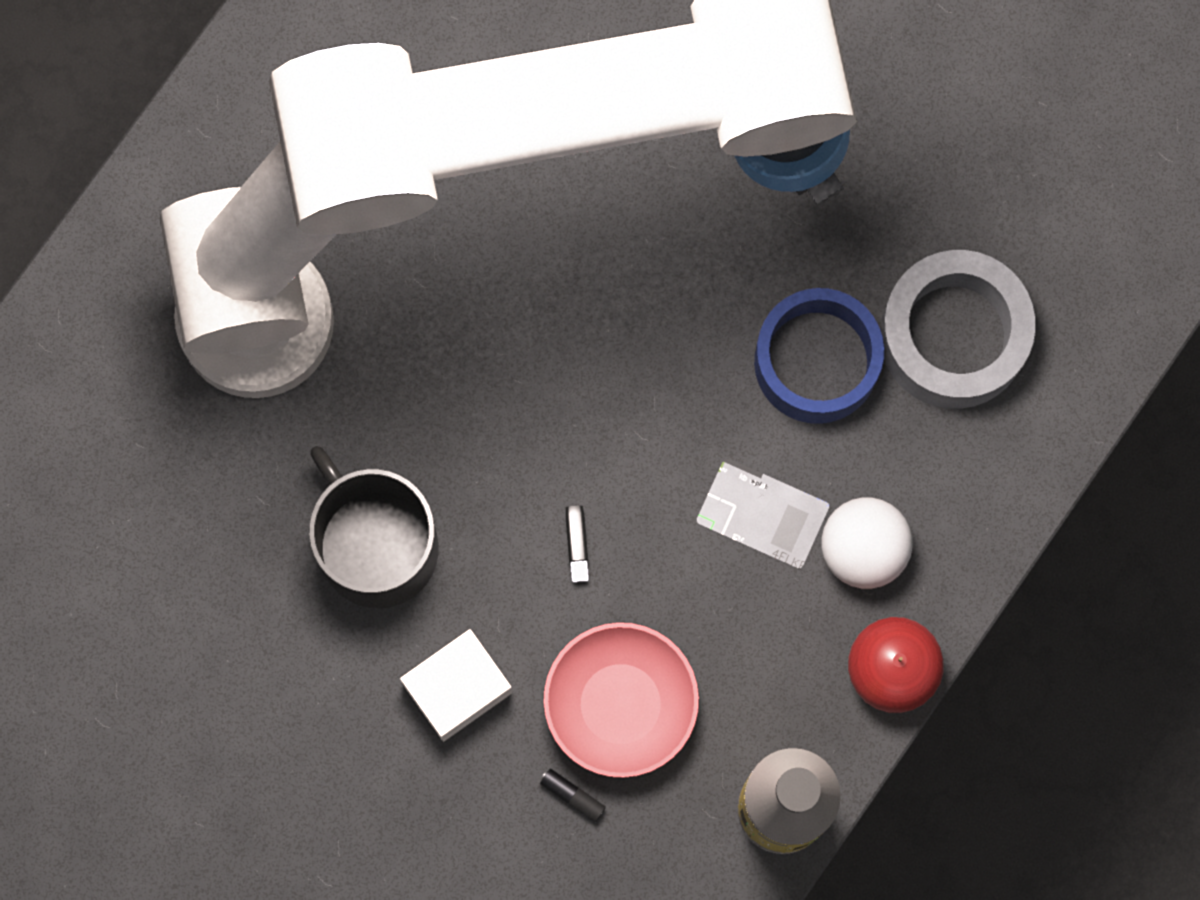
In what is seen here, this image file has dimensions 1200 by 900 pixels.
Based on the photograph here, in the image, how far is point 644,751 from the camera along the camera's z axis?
2631 mm

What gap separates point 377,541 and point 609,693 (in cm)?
20.6

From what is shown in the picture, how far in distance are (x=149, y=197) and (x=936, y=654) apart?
683mm

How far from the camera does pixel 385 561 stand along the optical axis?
2663 mm

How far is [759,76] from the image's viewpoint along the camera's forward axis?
225.6 centimetres

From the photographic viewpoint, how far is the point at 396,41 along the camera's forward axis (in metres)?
2.73

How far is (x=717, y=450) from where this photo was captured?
8.800 feet

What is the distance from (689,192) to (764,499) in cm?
24.1

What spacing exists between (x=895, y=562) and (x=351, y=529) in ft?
1.32

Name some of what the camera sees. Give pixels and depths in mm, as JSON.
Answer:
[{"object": "battery", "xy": [572, 795], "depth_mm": 2625}, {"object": "box", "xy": [456, 685], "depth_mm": 2607}]

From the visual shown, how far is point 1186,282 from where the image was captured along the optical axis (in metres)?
2.71

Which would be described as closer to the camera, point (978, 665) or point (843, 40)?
point (843, 40)

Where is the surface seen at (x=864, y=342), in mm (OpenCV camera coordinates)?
(198, -80, 2686)

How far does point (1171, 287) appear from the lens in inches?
106.49

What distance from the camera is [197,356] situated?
2.66 m

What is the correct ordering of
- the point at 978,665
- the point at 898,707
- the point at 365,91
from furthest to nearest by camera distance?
the point at 978,665, the point at 898,707, the point at 365,91

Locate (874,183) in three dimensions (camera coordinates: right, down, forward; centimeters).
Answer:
(20.7, -20.1, 271.7)

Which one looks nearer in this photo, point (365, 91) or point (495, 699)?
point (365, 91)
